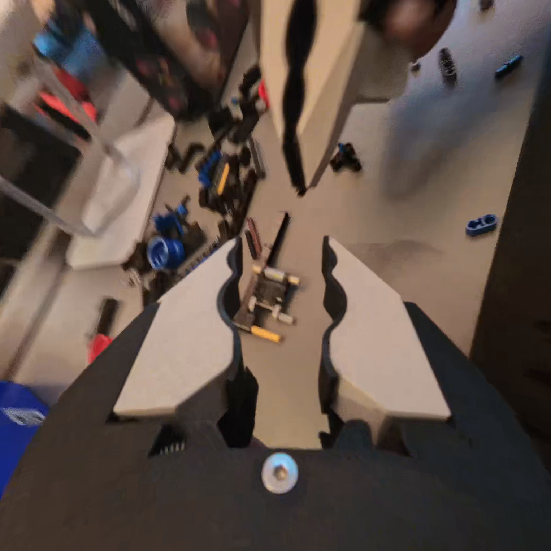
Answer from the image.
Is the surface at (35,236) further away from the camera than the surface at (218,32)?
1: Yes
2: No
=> 1
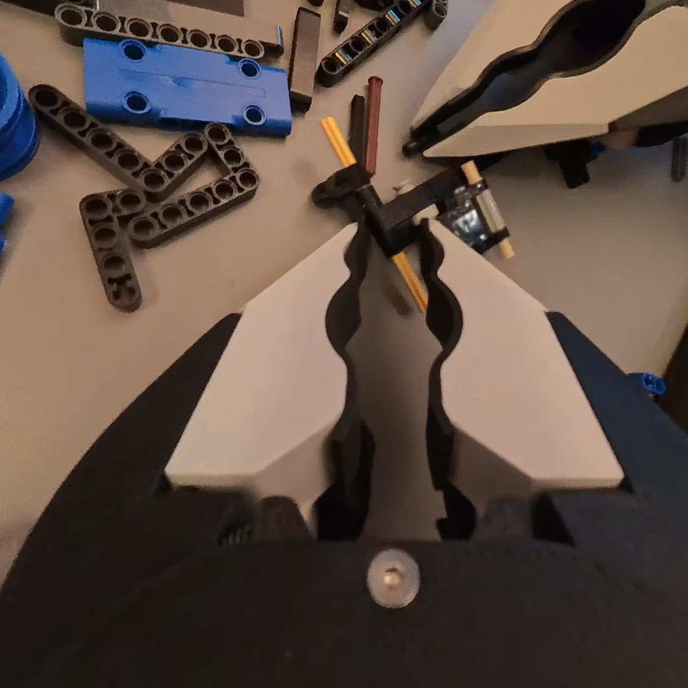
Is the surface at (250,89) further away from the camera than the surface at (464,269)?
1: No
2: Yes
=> 2
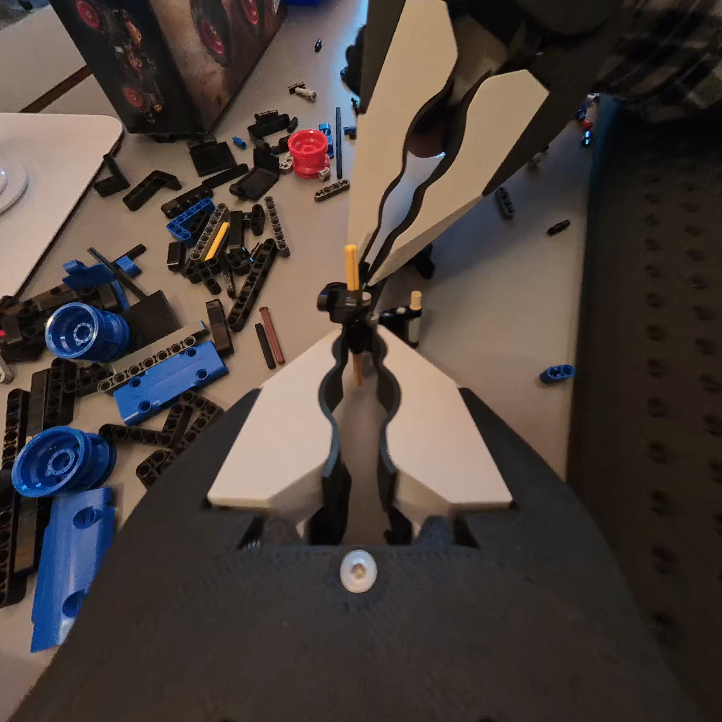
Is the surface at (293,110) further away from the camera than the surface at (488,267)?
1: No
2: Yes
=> 2
